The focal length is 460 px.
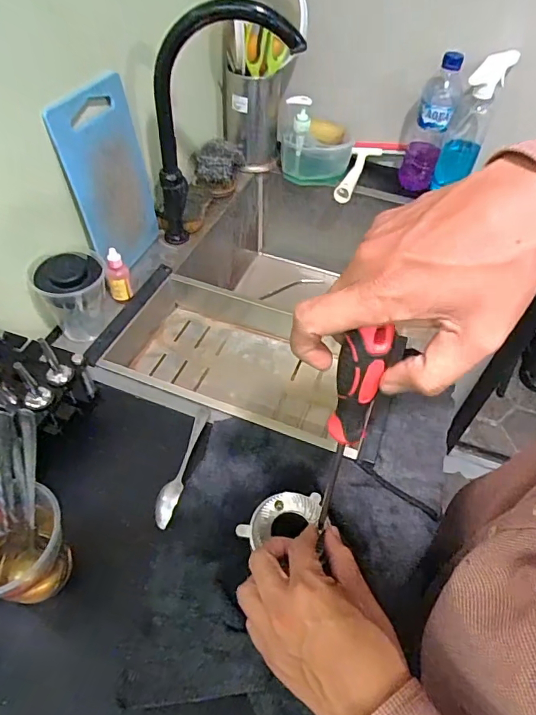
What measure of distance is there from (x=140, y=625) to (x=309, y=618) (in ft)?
0.590

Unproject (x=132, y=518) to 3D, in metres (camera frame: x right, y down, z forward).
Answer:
(-0.136, 0.161, 0.460)

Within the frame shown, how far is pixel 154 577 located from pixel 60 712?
115 mm

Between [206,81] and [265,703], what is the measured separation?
859mm

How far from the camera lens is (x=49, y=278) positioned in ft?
1.715

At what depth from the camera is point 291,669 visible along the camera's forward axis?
12.29 inches

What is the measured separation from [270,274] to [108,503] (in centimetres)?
69.2

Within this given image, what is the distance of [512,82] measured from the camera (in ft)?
3.587

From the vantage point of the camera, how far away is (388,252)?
9.48 inches

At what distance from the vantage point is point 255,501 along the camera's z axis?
471 millimetres

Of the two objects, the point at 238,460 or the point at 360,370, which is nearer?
the point at 360,370

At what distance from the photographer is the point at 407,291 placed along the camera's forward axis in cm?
23.0

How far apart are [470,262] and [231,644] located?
357 mm

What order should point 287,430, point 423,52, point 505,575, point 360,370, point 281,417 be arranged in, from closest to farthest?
point 360,370 → point 505,575 → point 287,430 → point 281,417 → point 423,52

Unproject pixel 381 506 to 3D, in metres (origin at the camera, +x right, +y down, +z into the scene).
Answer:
(0.120, 0.157, 0.484)

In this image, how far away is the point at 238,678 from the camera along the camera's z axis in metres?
0.374

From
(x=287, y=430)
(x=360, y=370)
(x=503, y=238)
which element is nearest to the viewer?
(x=503, y=238)

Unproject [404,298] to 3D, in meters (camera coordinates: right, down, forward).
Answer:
(0.069, -0.030, 0.232)

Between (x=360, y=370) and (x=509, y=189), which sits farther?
(x=360, y=370)

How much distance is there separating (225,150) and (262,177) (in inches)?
4.87

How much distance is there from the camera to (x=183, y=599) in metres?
0.412

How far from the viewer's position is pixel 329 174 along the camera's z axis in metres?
0.889
